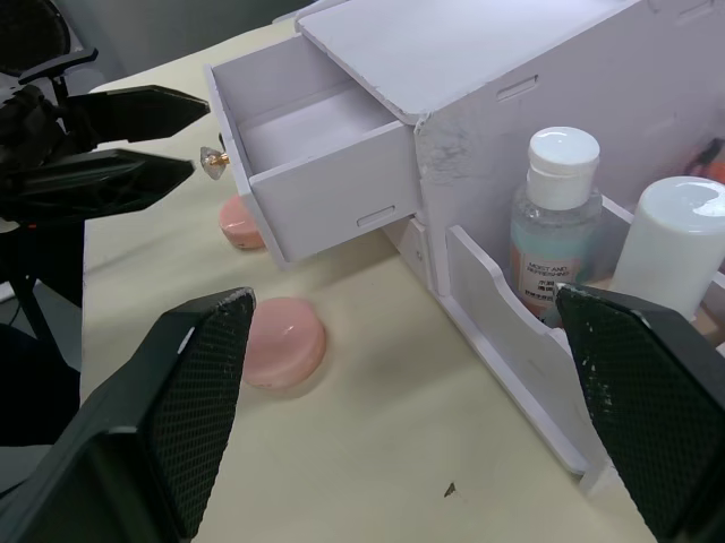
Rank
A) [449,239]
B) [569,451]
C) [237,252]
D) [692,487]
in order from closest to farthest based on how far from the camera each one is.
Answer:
[692,487], [569,451], [449,239], [237,252]

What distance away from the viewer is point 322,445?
0.711 feet

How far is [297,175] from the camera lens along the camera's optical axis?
180mm

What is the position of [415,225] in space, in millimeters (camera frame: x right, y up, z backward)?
(27, 21, -221)

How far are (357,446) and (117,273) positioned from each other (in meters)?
0.238

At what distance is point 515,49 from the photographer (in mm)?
188

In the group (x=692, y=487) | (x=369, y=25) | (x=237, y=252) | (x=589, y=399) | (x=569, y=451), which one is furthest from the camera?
(x=237, y=252)

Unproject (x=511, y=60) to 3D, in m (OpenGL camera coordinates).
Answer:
(0.063, 0.086, -0.183)

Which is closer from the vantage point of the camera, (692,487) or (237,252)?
(692,487)

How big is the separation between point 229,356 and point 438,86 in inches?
5.75

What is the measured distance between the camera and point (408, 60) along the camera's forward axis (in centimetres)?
20.6

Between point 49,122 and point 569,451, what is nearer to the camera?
point 569,451

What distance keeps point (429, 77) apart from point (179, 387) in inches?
6.65

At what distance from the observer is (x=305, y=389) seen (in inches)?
9.45

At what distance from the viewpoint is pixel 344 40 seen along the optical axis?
9.49 inches

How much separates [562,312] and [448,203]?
11.1cm

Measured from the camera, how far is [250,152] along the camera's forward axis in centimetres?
27.1

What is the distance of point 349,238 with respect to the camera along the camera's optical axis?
0.693ft

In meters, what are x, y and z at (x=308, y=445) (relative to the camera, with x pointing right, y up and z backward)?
(-0.025, -0.087, -0.218)

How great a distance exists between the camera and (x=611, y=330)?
7.9cm

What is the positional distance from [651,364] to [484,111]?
136 mm

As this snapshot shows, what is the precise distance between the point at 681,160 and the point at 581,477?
7.55 inches

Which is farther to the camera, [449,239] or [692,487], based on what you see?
[449,239]
